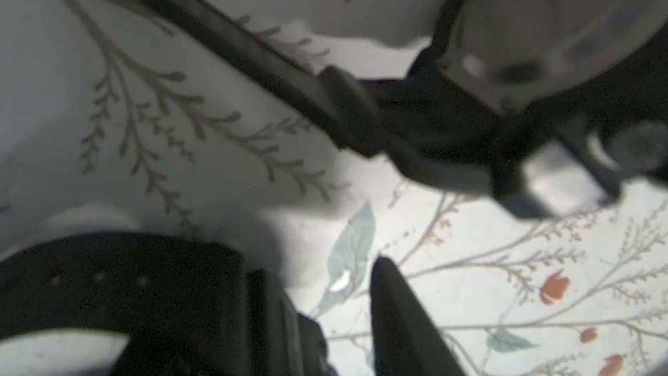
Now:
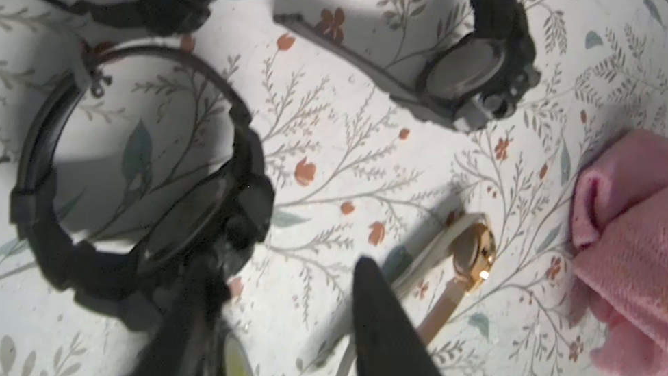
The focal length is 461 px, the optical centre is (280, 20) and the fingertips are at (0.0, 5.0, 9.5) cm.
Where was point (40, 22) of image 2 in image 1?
[262, 41]
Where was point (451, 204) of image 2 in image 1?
out of view
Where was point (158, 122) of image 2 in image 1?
[390, 206]
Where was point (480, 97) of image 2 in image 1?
out of view
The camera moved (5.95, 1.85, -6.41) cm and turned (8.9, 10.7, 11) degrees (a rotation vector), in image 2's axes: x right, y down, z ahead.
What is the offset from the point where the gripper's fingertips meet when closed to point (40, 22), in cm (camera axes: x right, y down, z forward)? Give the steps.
In image 1: (262, 41)
Lens distortion: small
With the camera's turn undone = (262, 41) rotated by (-8.9, -10.7, -11) degrees = (185, 127)
Parallax in x = 185 - 40 = 145 px
Pixels from centre = 185 - 280 = -95 px
Depth = (focal length * move right - pixels from centre * move ahead) / parallax = (461 * 5.95 - (-95) * (-6.41)) / 145 = (2742.95 - 608.95) / 145 = 2134 / 145 = 14.7 cm
Right of the camera = (x - centre x) * depth / focal length = (40 - 280) * 14.7 / 461 = -7.7 cm
Down from the camera = (y - centre y) * depth / focal length = (22 - 20) * 14.7 / 461 = 0.1 cm
From the fingertips = (right, down, depth) - fingertips = (-7.7, 0.1, 14.7) - (0.0, 5.0, 9.5) = (-7.7, -4.9, 5.2) cm
Between the fingers? no
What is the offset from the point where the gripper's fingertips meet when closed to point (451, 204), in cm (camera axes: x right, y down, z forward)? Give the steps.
In image 1: out of view, so can't triangulate
Depth ~ 25.2 cm
Right of the camera ~ 9.4 cm
Down from the camera ~ 9.4 cm
From the fingertips = (right, down, depth) - fingertips = (9.4, 9.4, 25.2) - (0.0, 5.0, 9.5) = (9.4, 4.4, 15.7) cm
Between the fingers? no
